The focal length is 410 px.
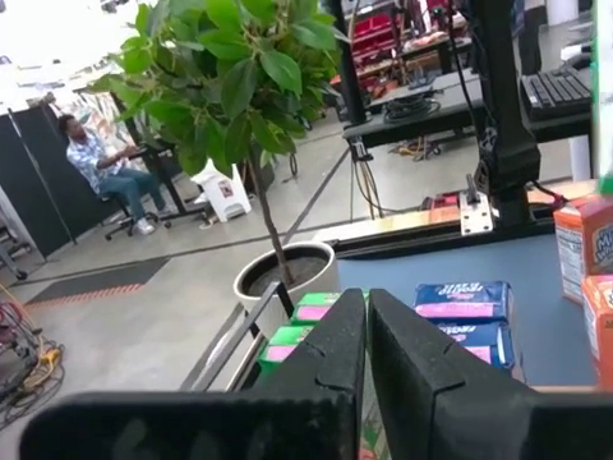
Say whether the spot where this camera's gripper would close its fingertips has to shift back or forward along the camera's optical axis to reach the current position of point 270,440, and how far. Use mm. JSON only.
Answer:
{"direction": "back", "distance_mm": 73}

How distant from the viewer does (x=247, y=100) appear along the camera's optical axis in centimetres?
32.6

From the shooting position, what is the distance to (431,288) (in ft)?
1.04

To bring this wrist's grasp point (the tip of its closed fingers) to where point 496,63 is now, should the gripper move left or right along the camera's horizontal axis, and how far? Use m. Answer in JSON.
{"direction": "right", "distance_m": 0.239}

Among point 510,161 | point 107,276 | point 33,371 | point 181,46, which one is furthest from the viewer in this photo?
point 107,276

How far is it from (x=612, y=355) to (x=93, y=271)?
4.51m

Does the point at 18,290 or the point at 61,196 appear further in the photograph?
the point at 61,196

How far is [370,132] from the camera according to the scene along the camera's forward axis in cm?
111.8

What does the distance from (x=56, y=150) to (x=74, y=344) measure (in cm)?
307.6

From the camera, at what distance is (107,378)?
234.7cm

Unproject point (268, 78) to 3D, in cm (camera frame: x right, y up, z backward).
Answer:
(-3.2, 13.1, -36.1)

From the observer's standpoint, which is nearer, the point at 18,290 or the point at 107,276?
the point at 107,276

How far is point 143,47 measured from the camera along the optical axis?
362mm

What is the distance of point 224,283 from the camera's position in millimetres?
2946

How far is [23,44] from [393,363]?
599.9 cm

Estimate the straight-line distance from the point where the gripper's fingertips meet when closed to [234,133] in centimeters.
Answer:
27.7

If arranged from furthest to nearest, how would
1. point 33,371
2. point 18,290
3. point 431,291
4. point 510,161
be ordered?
point 18,290 → point 33,371 → point 510,161 → point 431,291

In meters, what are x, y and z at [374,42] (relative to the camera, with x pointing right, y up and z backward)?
(0.809, 2.211, -4.853)

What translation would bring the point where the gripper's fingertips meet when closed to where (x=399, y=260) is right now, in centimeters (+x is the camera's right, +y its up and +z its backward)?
(14.3, -3.1, -59.5)

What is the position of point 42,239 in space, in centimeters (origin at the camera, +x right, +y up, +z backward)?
(-305.6, -11.1, -492.6)

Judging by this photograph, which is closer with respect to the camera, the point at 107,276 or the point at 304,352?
the point at 304,352

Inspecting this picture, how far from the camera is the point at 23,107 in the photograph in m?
4.78

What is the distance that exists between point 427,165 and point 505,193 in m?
3.18

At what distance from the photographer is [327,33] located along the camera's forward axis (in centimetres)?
33.4

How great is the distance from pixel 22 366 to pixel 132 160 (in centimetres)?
259.8

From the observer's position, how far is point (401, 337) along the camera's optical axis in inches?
2.94

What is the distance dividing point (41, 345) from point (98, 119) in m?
3.22
